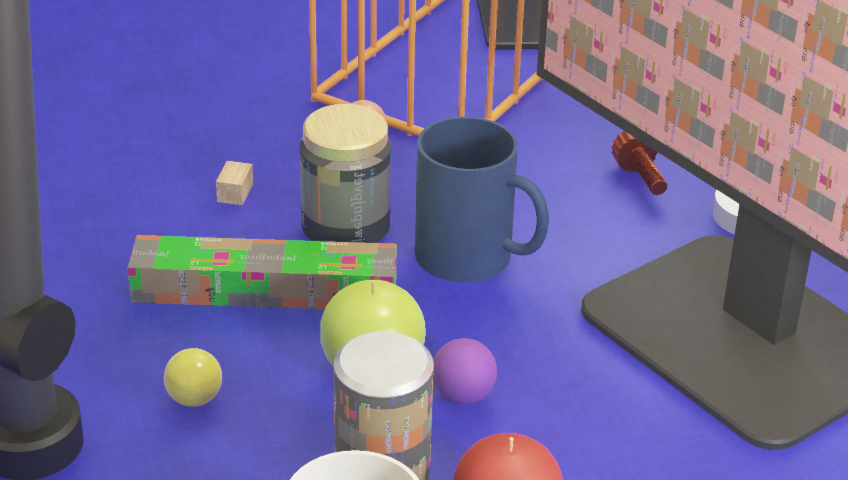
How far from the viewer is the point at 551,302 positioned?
4.579 ft

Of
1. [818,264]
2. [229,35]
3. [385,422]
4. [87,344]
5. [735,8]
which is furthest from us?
[229,35]

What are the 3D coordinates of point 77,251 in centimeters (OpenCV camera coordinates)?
(-28.7, 1.0, 143.7)

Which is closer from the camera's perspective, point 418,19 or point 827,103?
point 827,103

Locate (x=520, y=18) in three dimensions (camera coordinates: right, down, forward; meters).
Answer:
(0.088, -0.203, 1.588)

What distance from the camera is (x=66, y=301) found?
1383mm

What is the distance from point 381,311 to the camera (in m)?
1.27

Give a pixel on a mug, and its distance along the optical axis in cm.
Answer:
(470,200), 136.7 cm

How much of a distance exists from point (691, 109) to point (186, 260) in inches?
16.17

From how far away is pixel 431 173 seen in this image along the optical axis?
1366 millimetres

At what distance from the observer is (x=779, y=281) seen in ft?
4.30

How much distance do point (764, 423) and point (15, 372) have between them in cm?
53.6

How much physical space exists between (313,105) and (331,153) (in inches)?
10.00

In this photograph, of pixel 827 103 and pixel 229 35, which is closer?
pixel 827 103

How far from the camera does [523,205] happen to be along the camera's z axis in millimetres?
1506

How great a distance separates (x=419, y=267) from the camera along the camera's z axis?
1430mm

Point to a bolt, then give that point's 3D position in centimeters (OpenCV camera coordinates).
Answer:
[638,161], at (18.9, -6.9, 152.4)

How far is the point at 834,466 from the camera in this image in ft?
4.09

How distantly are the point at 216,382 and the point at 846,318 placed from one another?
49.8 centimetres
